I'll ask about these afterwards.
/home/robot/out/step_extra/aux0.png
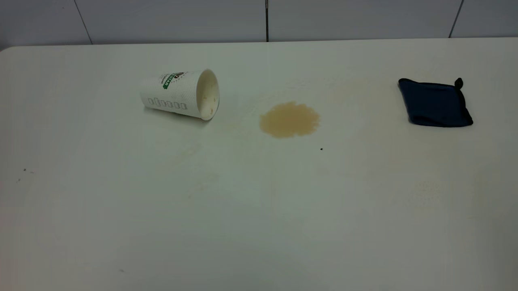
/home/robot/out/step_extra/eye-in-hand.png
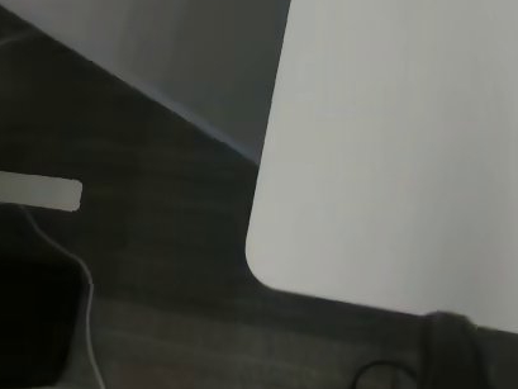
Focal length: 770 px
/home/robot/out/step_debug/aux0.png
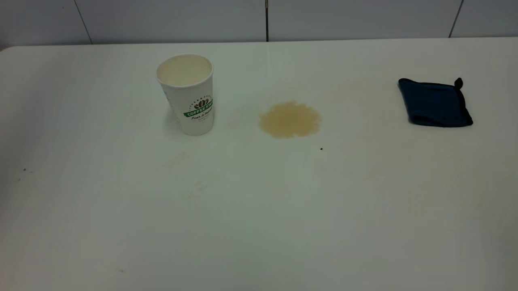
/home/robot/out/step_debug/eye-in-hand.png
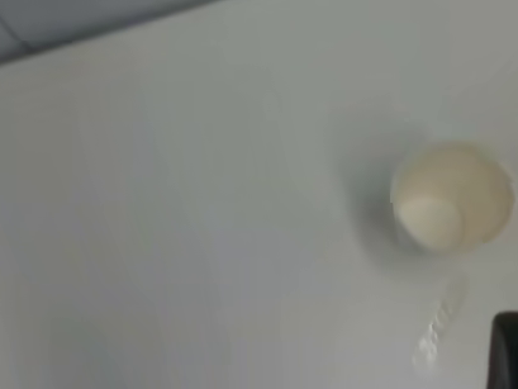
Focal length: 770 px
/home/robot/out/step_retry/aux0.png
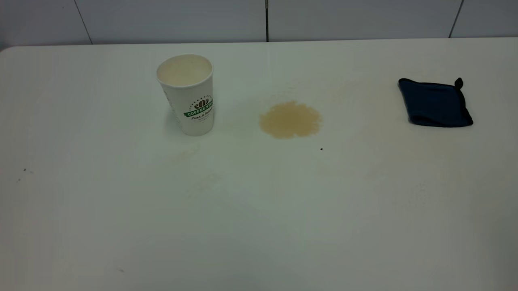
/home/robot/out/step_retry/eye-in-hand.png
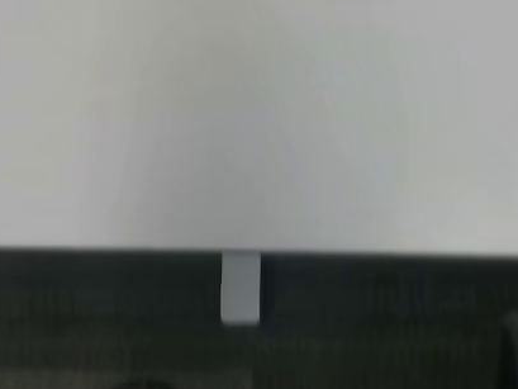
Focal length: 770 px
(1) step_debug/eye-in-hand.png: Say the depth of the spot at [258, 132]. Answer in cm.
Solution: Estimated at 69.0 centimeters.
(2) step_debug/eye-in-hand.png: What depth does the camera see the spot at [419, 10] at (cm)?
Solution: Its depth is about 71.2 centimeters.
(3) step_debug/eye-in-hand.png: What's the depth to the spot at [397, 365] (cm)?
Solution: It's about 62.6 centimeters away.
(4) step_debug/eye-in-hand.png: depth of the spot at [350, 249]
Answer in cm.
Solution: That's 65.4 centimeters.
